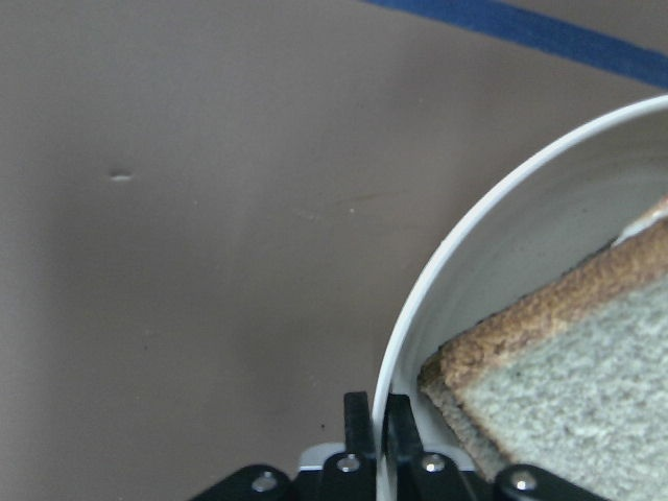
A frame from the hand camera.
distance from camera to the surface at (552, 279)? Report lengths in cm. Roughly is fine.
Somewhere near 17 centimetres.
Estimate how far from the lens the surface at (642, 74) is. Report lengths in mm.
About 164 millimetres from the camera.
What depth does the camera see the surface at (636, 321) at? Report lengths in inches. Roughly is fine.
About 6 inches.
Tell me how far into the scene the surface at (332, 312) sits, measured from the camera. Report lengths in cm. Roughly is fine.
It's roughly 18 centimetres from the lens.
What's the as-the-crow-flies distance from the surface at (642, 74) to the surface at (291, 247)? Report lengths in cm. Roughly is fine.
They're about 13 centimetres apart.
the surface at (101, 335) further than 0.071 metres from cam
Yes.
